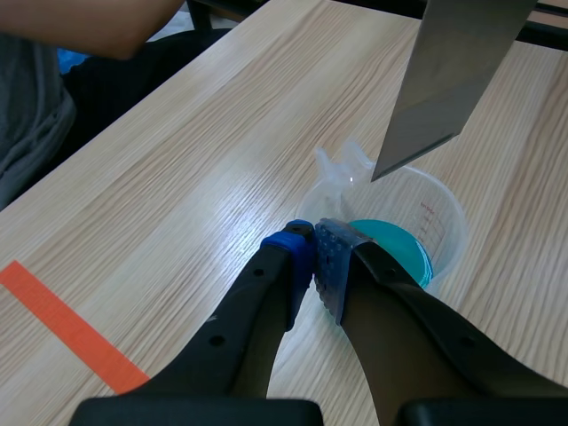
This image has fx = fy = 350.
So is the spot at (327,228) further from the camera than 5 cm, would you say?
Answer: Yes.
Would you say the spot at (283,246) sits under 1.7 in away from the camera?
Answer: No.
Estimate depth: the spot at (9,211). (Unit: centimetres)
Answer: Approximately 33.6 cm.
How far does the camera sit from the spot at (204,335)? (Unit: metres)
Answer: Around 0.065 m.
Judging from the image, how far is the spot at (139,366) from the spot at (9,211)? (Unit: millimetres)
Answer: It comes to 220 mm.
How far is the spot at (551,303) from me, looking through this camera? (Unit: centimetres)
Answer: Maybe 24.9 cm.
